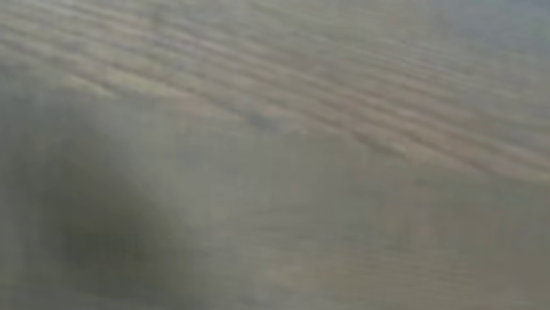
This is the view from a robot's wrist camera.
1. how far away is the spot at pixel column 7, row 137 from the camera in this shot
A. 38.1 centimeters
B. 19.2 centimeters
A.
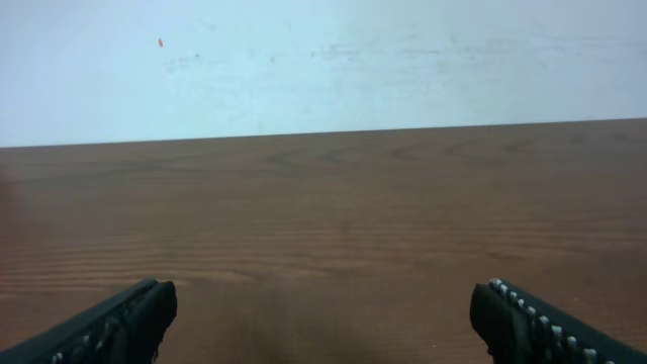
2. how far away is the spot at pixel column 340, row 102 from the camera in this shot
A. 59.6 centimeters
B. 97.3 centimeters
A.
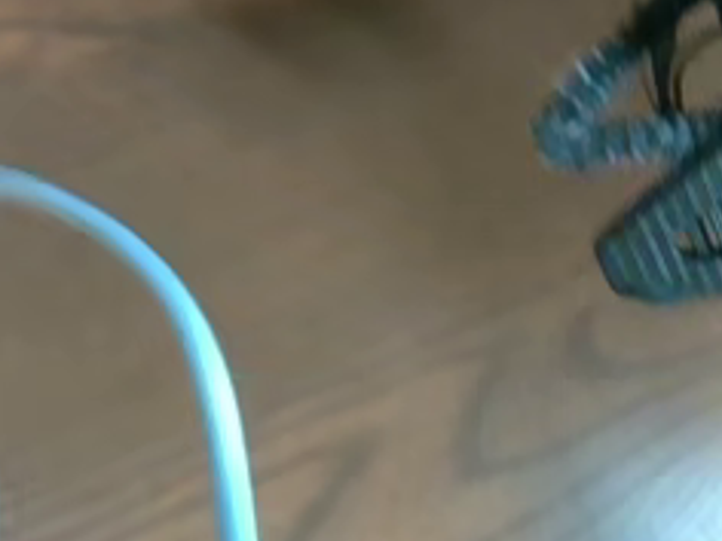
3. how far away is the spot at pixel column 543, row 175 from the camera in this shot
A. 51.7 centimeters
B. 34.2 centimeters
A.
